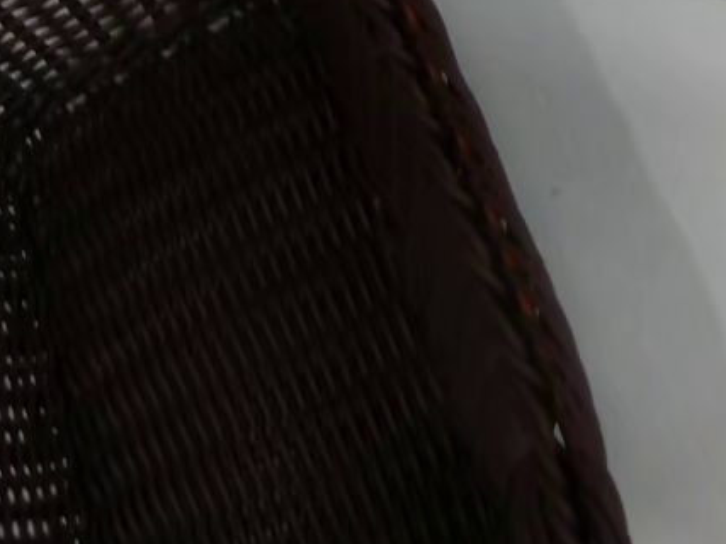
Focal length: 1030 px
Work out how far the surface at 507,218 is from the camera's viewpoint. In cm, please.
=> 25 cm
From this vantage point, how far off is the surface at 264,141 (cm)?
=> 39 cm
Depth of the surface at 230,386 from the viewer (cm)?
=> 36 cm
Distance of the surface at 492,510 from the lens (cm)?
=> 31 cm
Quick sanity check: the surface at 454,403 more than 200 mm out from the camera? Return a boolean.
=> true
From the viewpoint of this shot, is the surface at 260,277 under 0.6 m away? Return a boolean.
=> true
